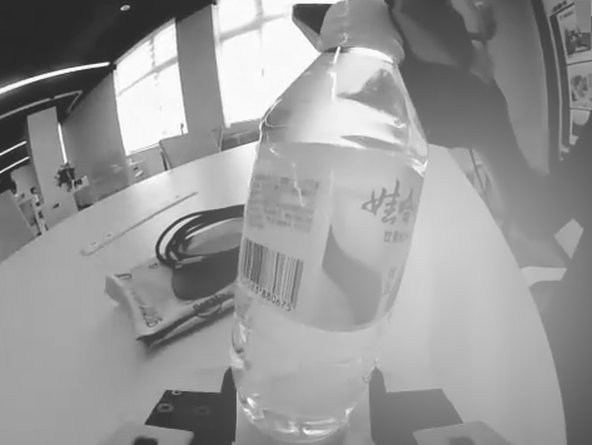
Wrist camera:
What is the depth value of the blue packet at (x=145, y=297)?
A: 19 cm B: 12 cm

A

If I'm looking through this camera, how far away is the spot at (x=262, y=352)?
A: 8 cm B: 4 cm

A

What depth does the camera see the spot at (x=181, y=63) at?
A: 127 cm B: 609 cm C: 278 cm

C

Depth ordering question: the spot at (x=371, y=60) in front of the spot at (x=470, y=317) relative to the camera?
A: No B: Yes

B

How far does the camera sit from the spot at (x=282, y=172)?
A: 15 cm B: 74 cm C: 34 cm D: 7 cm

D

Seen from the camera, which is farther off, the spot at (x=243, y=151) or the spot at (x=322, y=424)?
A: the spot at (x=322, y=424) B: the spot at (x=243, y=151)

B

